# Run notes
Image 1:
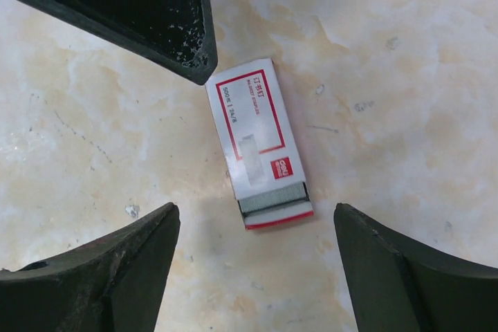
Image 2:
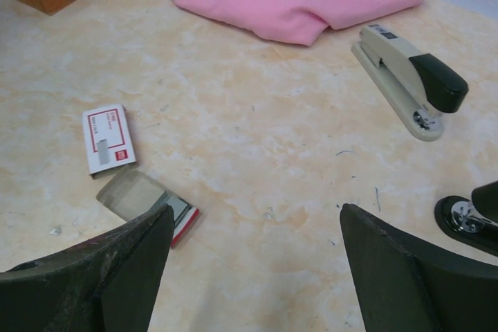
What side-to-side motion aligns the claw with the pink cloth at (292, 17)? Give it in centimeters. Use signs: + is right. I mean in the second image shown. +3.4
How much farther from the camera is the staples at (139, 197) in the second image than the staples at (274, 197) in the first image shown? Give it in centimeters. 9.4
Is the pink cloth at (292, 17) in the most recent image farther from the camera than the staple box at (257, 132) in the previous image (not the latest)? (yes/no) Yes
